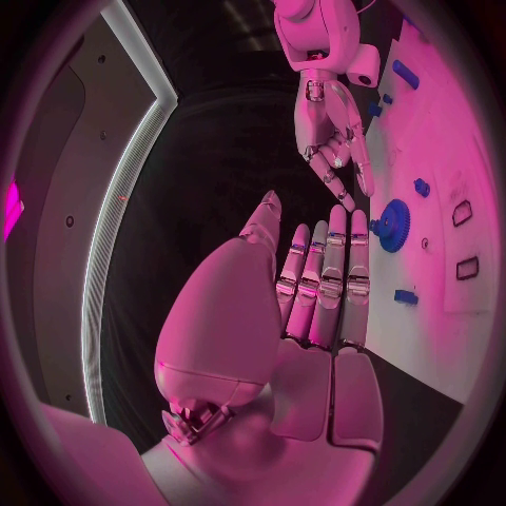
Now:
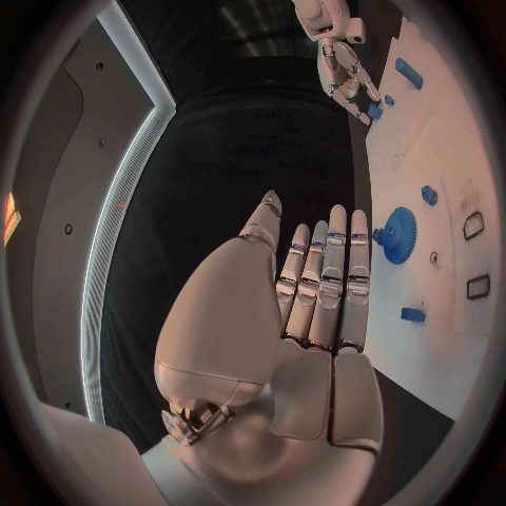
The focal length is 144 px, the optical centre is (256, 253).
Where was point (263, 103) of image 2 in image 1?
[265, 97]
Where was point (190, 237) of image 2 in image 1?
[192, 228]
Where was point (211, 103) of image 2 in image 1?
[213, 96]
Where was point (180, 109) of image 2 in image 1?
[182, 101]
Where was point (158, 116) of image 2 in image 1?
[160, 108]
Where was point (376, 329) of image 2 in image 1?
[373, 316]
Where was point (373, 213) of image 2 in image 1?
[371, 207]
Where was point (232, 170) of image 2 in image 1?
[234, 162]
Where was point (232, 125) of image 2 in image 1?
[234, 119]
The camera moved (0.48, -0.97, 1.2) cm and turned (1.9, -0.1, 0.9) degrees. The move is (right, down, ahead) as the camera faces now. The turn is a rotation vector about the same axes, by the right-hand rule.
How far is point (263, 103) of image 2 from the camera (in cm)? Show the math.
Match in image 1: (265, 97)
Lens distortion: small
With the camera's turn undone = (265, 97) rotated by (-1.9, 0.1, -0.9) degrees = (263, 107)
Parallax in y = 107 - 103 = 4 px, too small to triangulate
Depth by eye ≈ 77.8 cm
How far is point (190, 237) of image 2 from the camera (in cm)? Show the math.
Match in image 1: (192, 228)
Lens distortion: small
With the camera's turn undone = (192, 228) rotated by (-1.9, 0.1, -0.9) degrees = (192, 234)
Parallax in y = 234 - 237 = -3 px, too small to triangulate
Depth by eye ≈ 64.0 cm
